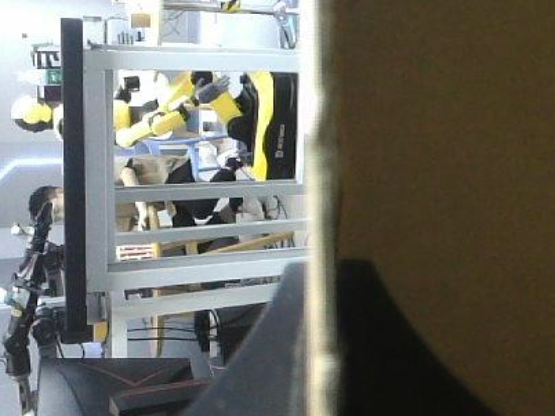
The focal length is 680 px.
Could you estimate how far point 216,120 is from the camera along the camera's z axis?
3.786 metres

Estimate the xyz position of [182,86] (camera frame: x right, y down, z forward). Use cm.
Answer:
(-48.6, -62.5, 349.8)

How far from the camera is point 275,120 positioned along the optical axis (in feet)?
10.554

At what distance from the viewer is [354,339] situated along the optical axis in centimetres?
9.2

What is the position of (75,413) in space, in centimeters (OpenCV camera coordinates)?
(-45.6, 46.2, 166.5)

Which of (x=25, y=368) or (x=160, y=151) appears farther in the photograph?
(x=160, y=151)

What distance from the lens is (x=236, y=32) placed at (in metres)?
4.466

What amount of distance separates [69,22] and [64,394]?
0.869 m

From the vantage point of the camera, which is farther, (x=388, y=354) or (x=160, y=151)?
(x=160, y=151)

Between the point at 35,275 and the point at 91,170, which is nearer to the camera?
the point at 91,170

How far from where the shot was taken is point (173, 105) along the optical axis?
135.55 inches

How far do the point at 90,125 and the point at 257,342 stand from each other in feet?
5.405

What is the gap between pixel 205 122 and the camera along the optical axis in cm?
378.2

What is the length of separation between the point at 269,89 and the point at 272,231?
739mm

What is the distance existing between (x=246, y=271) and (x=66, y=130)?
2.001 feet

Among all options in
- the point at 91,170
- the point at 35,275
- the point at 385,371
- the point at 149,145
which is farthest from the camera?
the point at 149,145

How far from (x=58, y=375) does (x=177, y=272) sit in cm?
36.5

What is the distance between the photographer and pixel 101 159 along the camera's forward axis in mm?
1697

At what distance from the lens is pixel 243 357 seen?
88 millimetres

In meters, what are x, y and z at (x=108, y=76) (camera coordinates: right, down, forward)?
(-0.411, -0.321, 1.676)

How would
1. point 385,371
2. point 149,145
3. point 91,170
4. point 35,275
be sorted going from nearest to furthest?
point 385,371 < point 91,170 < point 35,275 < point 149,145

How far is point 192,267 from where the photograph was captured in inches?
74.13

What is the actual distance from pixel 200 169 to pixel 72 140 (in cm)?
221.6
